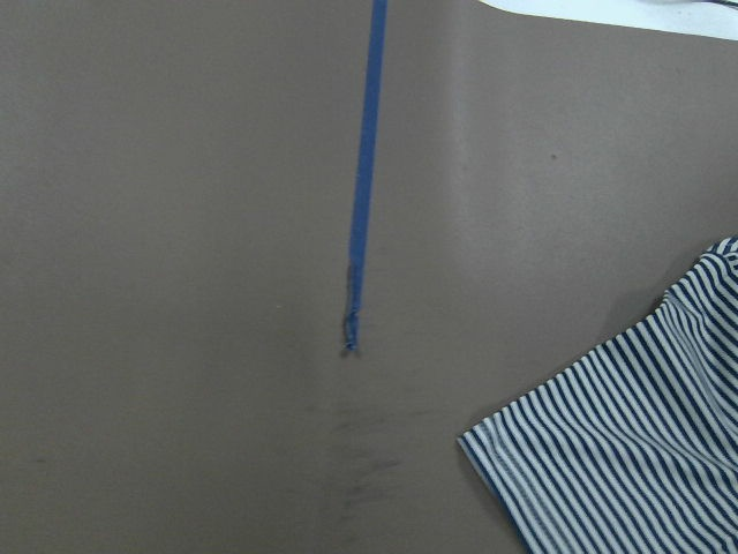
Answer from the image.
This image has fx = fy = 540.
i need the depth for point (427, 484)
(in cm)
Roughly 27.4 centimeters.

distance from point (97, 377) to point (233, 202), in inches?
Straight line: 4.8 inches.

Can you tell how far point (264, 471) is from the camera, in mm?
It's roughly 271 millimeters from the lens.

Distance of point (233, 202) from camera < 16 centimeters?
no

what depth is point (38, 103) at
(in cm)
Estimated at 33.1 centimeters.

